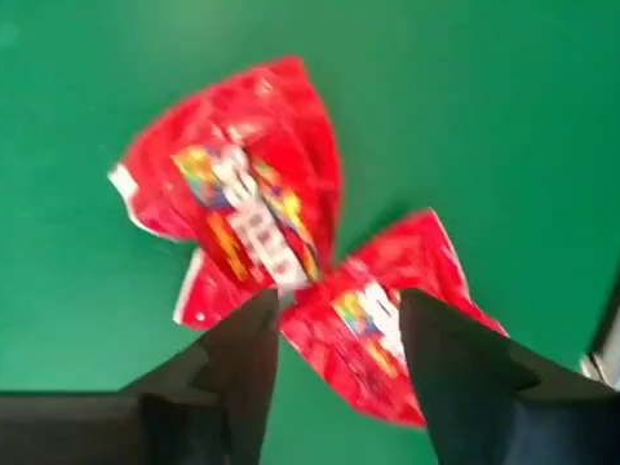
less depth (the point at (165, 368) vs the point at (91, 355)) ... The point at (165, 368)
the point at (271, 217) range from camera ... 12cm
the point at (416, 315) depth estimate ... 9cm
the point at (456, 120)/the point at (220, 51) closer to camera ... The point at (220, 51)
